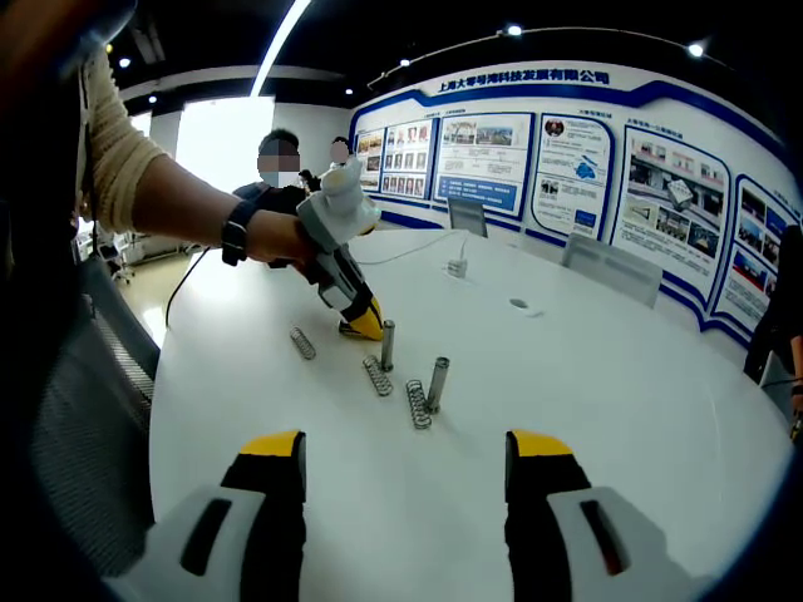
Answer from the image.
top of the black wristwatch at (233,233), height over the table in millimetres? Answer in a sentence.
It reaches 163 mm.
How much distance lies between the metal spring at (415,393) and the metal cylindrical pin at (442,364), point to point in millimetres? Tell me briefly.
Just about 56 mm.
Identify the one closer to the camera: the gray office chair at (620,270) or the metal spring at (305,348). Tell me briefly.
The metal spring, I think.
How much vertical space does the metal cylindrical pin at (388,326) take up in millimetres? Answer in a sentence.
It's 54 mm tall.
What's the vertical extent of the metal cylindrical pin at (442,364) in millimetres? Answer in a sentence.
It stands 57 mm high.
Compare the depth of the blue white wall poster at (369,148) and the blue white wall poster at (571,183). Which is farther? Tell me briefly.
The blue white wall poster at (369,148).
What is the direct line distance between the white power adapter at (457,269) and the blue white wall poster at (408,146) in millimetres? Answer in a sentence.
That's roughly 3186 mm.
